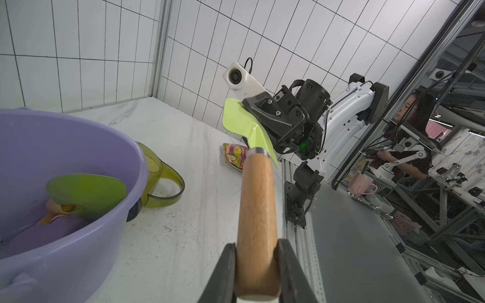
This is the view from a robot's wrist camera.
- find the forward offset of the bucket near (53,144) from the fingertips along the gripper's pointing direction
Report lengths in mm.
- Roughly 154 mm.
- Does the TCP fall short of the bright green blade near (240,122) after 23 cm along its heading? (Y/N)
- N.
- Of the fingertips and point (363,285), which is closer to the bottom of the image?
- Point (363,285).
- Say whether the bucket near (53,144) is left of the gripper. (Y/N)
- Y.
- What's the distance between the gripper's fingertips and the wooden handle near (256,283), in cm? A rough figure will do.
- Roughly 2 cm.
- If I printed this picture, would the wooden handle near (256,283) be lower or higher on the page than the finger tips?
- Lower.
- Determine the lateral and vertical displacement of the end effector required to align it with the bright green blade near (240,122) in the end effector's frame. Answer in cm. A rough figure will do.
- Left: 1 cm and up: 3 cm.
